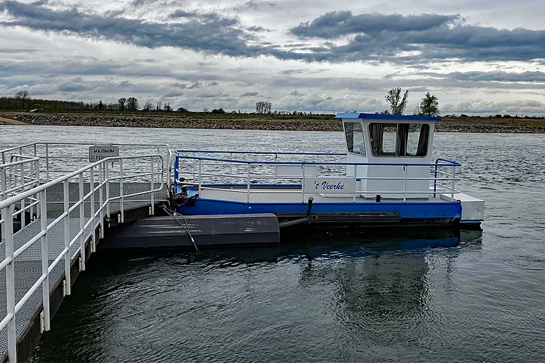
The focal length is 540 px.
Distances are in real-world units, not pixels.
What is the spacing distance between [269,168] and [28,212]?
710 inches

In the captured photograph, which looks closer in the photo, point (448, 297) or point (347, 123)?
point (448, 297)

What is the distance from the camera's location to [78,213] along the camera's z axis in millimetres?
9602

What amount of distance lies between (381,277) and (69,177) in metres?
5.87

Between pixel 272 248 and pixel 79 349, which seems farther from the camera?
pixel 272 248

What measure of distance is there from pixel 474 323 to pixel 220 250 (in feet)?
17.2

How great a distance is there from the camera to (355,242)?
39.8 feet

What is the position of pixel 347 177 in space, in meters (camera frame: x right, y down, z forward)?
(1.78, -0.09, 12.87)

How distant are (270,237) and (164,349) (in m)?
5.14

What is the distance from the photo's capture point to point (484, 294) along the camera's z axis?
907 cm

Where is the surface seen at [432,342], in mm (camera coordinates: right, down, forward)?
(2108, 2117, 7113)

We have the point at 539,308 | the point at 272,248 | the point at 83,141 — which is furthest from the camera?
the point at 83,141

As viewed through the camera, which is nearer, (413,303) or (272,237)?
(413,303)

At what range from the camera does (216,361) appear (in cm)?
640

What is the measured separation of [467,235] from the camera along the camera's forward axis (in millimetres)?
13133

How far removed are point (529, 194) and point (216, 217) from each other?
48.3ft

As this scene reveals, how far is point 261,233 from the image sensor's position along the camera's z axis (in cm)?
1144

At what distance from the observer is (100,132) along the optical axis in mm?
71188

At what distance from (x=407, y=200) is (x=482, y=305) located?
5.08m

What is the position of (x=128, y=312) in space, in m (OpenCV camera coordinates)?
(-2.07, 1.88, 7.73)

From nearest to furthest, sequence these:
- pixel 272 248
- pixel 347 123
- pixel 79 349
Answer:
pixel 79 349 < pixel 272 248 < pixel 347 123

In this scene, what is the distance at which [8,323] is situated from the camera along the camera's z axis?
4.32m

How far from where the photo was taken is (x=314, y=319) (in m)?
7.75
